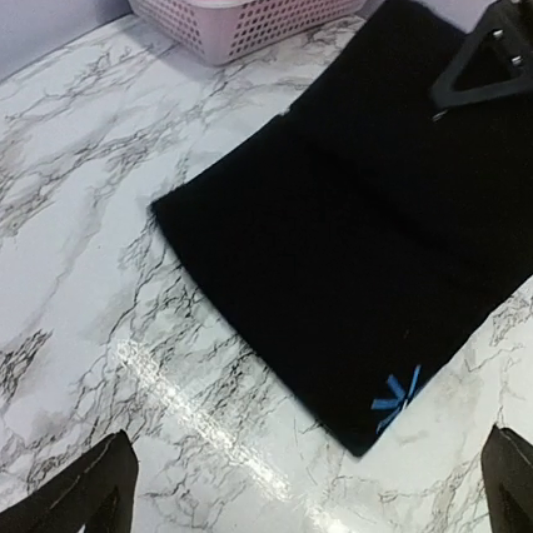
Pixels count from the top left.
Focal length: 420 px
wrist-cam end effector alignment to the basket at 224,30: 8.4 centimetres left and 12.1 centimetres up
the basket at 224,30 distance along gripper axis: 37.6 centimetres
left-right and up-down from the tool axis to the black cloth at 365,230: 4.6 centimetres right and 4.3 centimetres down
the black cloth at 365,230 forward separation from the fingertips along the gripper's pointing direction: 24.3 centimetres
